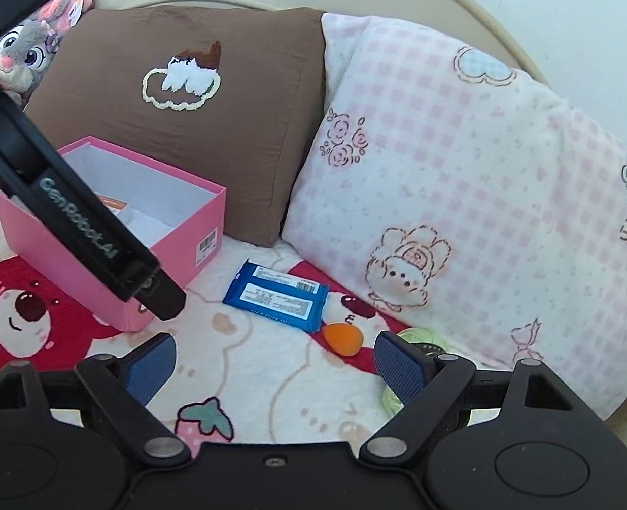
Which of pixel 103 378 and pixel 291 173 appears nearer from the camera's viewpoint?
pixel 103 378

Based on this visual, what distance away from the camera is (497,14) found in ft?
1.47

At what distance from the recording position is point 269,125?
0.50 meters

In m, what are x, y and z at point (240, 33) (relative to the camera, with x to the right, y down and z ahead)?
(-0.101, -0.330, 0.485)

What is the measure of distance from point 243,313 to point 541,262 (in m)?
0.40

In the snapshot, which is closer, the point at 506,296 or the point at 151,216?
the point at 506,296

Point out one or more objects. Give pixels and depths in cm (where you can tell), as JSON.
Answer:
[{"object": "grey bunny plush", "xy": [25, 54], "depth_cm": 56.6}, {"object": "packet", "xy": [276, 295], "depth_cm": 49.5}, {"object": "yarn", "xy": [418, 336]}, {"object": "pink box", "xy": [177, 252], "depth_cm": 42.6}]

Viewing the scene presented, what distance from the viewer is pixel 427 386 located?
8.0 centimetres

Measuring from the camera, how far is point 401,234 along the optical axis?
49.5 centimetres

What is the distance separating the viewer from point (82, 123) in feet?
1.84

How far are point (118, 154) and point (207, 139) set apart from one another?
15.5 centimetres

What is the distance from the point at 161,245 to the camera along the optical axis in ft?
1.26

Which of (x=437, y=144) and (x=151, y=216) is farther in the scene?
(x=151, y=216)

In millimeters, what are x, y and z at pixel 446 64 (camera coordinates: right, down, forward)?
(168, -230, 402)

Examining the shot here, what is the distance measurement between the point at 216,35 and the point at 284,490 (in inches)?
23.62

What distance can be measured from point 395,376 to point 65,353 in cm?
39.7

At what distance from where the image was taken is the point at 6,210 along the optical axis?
38.4 centimetres

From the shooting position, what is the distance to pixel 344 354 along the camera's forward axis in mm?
455
